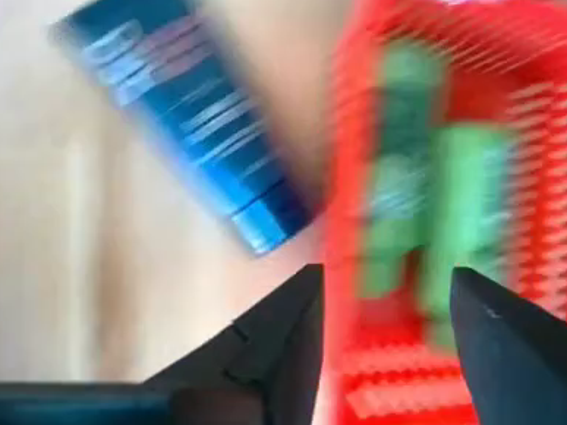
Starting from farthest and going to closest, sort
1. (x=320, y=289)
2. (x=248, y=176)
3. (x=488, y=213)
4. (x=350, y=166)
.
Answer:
(x=488, y=213) > (x=248, y=176) > (x=350, y=166) > (x=320, y=289)

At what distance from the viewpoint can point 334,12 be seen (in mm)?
191

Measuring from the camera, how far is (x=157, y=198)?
0.18 m

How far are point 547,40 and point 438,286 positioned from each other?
0.11 m

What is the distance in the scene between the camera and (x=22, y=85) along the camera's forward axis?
0.17m

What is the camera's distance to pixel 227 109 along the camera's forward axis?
166 mm

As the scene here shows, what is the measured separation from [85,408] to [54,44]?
0.16 meters

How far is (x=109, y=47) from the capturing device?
0.537ft

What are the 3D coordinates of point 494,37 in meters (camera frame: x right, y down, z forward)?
(0.079, -0.066, 0.168)

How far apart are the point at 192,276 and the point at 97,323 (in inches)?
1.43

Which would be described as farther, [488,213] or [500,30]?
[488,213]

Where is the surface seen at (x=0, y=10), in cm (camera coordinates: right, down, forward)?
(-8.9, -6.4, 16.2)

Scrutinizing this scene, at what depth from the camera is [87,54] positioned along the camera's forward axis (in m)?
0.16

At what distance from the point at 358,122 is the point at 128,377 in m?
0.13

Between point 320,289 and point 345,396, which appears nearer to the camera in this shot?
point 320,289

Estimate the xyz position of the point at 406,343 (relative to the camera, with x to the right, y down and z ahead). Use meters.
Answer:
(0.053, 0.056, 0.197)

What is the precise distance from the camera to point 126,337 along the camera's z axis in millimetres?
183

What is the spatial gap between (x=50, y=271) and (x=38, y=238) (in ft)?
0.04

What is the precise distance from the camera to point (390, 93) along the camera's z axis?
0.17 meters

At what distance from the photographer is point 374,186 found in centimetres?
16.8

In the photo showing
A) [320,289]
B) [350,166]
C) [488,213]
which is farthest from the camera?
[488,213]

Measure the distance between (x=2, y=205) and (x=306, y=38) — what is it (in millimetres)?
123

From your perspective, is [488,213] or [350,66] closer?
[350,66]
